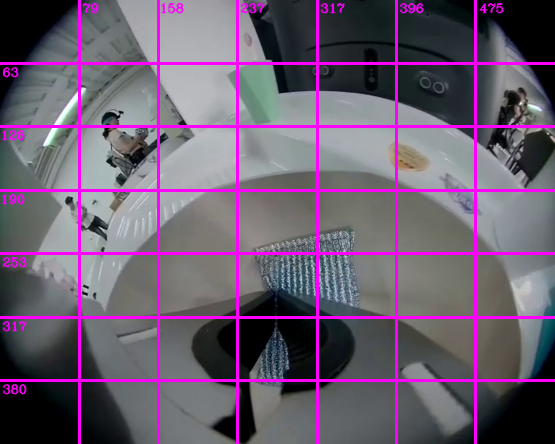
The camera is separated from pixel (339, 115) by 13 centimetres.
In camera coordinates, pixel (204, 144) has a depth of 22 centimetres.
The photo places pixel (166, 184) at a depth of 21 centimetres.
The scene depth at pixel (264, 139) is 19 centimetres.
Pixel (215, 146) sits 22 centimetres from the camera.
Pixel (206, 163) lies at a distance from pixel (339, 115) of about 24 centimetres.
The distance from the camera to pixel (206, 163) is 22 centimetres.
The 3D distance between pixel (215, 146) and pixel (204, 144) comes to 3 centimetres.
